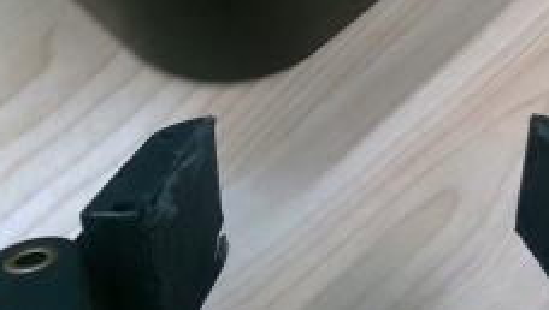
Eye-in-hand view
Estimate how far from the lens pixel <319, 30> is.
About 16.1 centimetres.

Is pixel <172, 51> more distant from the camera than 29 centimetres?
No.

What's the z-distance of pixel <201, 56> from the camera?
Maybe 15.5 centimetres.

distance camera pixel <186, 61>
About 15.8 centimetres.

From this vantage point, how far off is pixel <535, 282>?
Depth: 13.2 centimetres.

